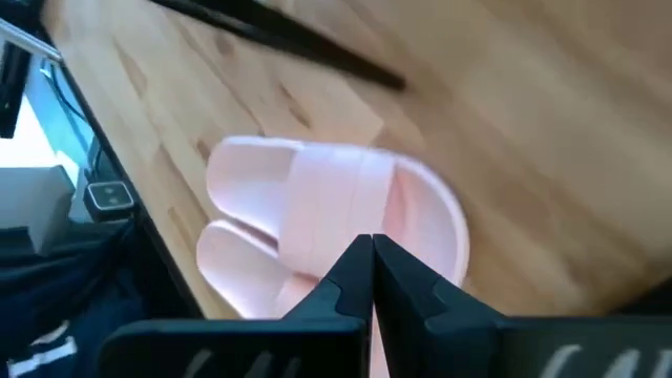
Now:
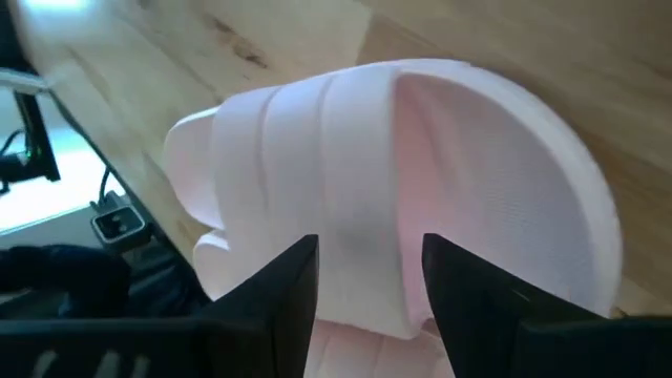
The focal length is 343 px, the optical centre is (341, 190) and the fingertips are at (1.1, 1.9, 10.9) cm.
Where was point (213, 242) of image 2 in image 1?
[227, 226]
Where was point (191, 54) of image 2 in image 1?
[250, 97]
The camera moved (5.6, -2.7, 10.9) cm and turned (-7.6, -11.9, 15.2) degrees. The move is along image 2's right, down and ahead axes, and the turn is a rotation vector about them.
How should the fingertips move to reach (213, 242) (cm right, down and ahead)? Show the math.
Same point in image 1: (227, 226)
Lens distortion: small
With the camera's turn undone = (227, 226) rotated by (7.6, 11.9, -15.2) degrees = (309, 198)
Disparity in x = 309 - 213 = 96 px
Pixels from centre = 309 - 341 = -32 px
Depth = (focal length * move right - pixels from centre * move ahead) / disparity = (343 * 5.6 - (-32) * 10.9) / 96 = (1920.8 - (-348.8)) / 96 = 2269.6 / 96 = 23.6 cm
Right of the camera = (x - centre x) * depth / focal length = (213 - 341) * 23.6 / 343 = -8.8 cm
Down from the camera = (y - centre y) * depth / focal length = (242 - 190) * 23.6 / 343 = 3.6 cm
From the fingertips = (right, down, depth) - fingertips = (-8.8, 3.6, 23.6) - (1.1, 1.9, 10.9) = (-9.9, 1.7, 12.7) cm
Would closing now pinch that exact spot? no
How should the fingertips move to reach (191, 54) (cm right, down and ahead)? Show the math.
Same point in image 1: (250, 97)
Lens distortion: small
With the camera's turn undone = (250, 97) rotated by (7.6, 11.9, -15.2) degrees = (293, 70)
Disparity in x = 293 - 191 = 102 px
Pixels from centre = 293 - 341 = -48 px
Depth = (focal length * move right - pixels from centre * move ahead) / disparity = (343 * 5.6 - (-48) * 10.9) / 102 = (1920.8 - (-523.2)) / 102 = 2444 / 102 = 24.0 cm
Right of the camera ~ -10.6 cm
Down from the camera ~ -9.6 cm
From the fingertips = (right, down, depth) - fingertips = (-10.6, -9.6, 24.0) - (1.1, 1.9, 10.9) = (-11.7, -11.5, 13.1) cm
Would closing now pinch that exact spot? no
